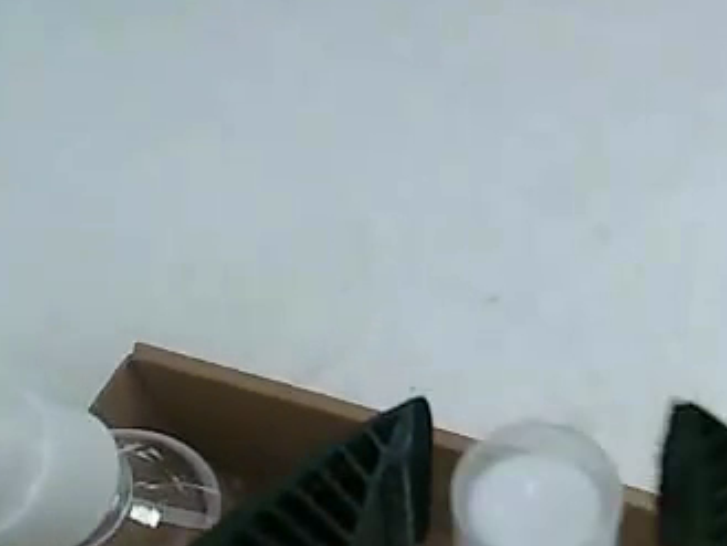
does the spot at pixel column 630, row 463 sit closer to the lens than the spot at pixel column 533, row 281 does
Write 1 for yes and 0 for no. 1
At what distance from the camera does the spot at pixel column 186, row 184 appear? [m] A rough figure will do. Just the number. 0.37
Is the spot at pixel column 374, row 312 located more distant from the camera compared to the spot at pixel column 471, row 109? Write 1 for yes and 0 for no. 0
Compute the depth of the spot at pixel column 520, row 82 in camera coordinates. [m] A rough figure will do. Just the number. 0.39
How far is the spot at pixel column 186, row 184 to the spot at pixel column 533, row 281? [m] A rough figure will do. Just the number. 0.13
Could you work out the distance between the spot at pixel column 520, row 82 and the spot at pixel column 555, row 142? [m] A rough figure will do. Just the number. 0.04
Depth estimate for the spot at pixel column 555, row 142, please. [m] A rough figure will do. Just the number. 0.37
